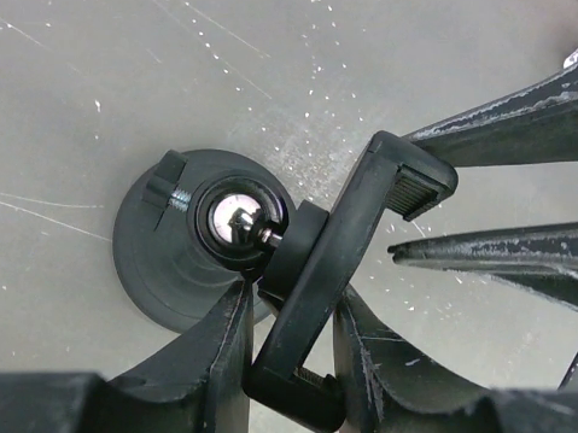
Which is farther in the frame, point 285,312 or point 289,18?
point 289,18

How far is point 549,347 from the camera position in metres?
0.344

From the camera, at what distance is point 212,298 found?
0.934ft

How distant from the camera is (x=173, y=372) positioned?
3.07 inches

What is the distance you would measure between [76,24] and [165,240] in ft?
0.460

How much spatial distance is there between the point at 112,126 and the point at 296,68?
123 mm

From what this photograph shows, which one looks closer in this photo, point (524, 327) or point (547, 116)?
point (547, 116)

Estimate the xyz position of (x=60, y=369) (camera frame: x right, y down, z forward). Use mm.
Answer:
(-131, 88, 267)

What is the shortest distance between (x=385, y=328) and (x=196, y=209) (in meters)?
0.055

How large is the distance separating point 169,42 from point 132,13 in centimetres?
2.8

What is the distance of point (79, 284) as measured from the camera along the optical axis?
0.273 meters

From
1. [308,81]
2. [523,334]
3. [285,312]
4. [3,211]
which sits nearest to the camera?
[285,312]

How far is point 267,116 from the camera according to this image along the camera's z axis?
308 millimetres

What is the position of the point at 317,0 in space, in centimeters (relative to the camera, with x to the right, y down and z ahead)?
(2.0, -14.6, 32.3)

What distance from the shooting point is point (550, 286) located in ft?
0.435

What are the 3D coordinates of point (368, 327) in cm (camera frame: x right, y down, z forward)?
(1.7, 2.4, 10.2)

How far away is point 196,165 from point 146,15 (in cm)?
10.0

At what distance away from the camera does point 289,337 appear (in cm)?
10.5

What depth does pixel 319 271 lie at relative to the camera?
0.107 m

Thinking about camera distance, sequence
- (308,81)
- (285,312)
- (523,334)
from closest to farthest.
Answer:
1. (285,312)
2. (308,81)
3. (523,334)

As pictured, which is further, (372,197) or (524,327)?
(524,327)

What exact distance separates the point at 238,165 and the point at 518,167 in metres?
0.210

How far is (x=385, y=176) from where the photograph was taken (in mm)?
113
